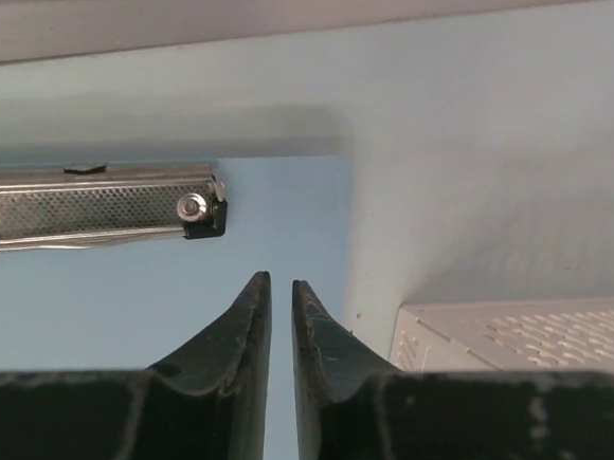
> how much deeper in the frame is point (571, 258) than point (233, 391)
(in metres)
Relative to the camera, point (571, 258) is deeper than point (233, 391) by 0.252 m.
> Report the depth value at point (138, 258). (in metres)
In this image, the depth of point (138, 258) is roughly 0.175 m.
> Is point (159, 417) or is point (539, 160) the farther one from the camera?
Between point (159, 417) and point (539, 160), the object deeper in the scene is point (539, 160).
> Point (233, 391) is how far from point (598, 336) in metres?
Measured point to point, point (598, 336) and point (233, 391) are 0.258 m apart.
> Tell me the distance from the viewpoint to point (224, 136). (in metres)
Point (224, 136) is at a depth of 0.194 m.
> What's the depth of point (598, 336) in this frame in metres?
The depth at point (598, 336) is 0.253 m.
